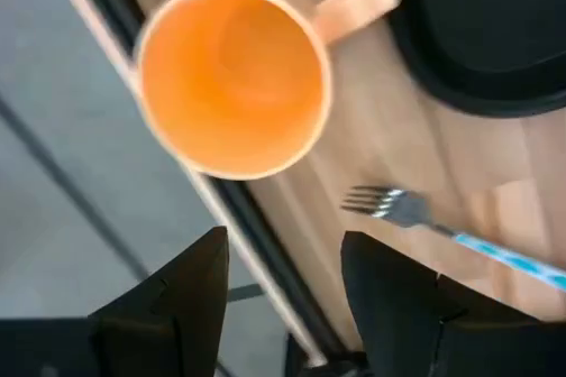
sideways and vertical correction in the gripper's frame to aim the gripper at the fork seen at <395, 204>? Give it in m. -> right 0.093, down 0.052
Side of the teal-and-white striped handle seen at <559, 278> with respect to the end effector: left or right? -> right
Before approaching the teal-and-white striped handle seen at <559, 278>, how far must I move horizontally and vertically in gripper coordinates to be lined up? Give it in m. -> right 0.216, down 0.104
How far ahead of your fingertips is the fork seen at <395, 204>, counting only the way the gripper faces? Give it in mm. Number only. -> 145
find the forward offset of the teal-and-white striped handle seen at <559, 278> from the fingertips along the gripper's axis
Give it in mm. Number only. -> 129
